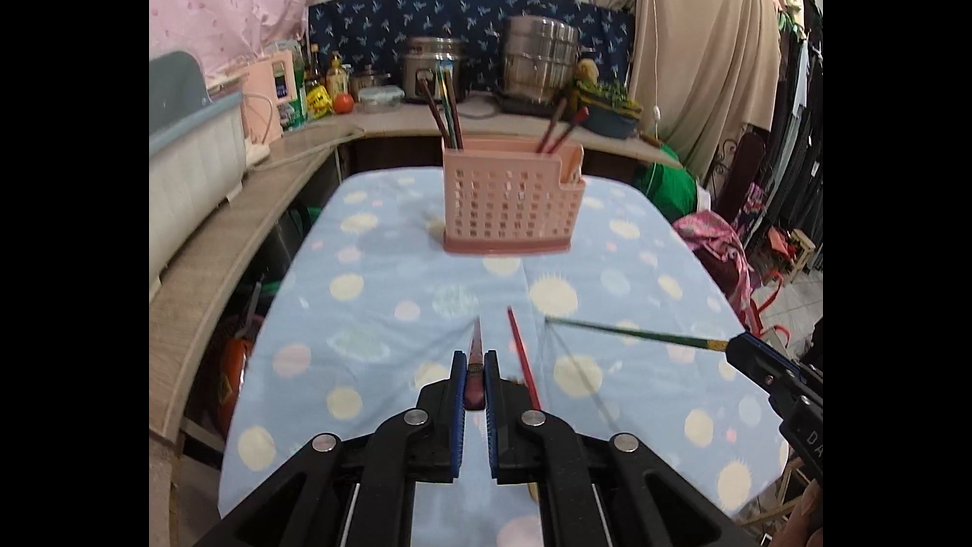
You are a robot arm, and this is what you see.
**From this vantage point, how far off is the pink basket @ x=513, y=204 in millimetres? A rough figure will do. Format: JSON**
{"answer_mm": 366}

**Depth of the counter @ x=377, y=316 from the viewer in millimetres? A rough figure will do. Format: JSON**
{"answer_mm": 321}

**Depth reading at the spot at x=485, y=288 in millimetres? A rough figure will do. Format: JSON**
{"answer_mm": 367}

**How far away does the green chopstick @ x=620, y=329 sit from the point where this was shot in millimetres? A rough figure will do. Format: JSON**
{"answer_mm": 333}

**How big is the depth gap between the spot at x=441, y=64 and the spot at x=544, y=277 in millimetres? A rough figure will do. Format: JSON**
{"answer_mm": 450}

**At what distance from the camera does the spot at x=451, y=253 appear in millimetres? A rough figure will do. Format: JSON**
{"answer_mm": 409}

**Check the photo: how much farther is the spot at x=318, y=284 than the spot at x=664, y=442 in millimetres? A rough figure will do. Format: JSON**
{"answer_mm": 117}

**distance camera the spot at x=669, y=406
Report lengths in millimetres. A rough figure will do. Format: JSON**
{"answer_mm": 258}

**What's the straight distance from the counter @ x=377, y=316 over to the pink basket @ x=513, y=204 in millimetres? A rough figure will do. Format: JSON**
{"answer_mm": 212}

